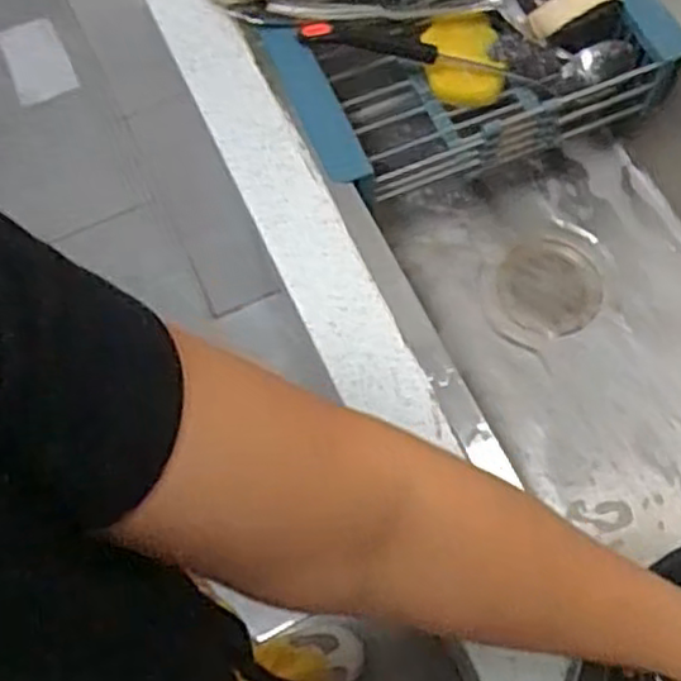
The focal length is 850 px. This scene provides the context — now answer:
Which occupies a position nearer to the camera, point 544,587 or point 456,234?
point 544,587

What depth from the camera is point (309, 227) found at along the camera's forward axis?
28.02 inches

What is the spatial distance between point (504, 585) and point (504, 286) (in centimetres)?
56.8

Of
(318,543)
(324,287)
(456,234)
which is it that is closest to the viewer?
(318,543)

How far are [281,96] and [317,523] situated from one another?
56.2 centimetres

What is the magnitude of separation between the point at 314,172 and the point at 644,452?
0.424 meters

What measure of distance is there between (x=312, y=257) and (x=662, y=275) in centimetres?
42.4

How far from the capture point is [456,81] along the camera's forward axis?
833mm

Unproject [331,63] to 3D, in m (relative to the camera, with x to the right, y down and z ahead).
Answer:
(-0.009, -0.271, 0.822)

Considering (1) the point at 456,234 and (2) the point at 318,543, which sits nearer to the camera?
(2) the point at 318,543

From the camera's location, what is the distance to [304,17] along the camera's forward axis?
802mm

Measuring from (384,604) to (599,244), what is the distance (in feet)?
2.141

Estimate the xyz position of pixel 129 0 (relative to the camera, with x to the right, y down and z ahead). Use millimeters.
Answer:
(-209, -340, 857)

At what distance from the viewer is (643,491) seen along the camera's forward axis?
2.691ft

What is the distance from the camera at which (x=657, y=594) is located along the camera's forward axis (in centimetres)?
39.1

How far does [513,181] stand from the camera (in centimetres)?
94.8

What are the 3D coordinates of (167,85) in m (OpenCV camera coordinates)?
(-0.197, -0.296, 0.995)

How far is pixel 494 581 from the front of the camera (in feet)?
1.155

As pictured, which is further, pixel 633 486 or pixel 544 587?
pixel 633 486

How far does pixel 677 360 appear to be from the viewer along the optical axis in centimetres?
85.9

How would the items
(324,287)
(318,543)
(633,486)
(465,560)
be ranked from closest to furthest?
(318,543) → (465,560) → (324,287) → (633,486)

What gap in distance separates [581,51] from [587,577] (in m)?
0.646

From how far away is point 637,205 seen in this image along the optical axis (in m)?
0.938
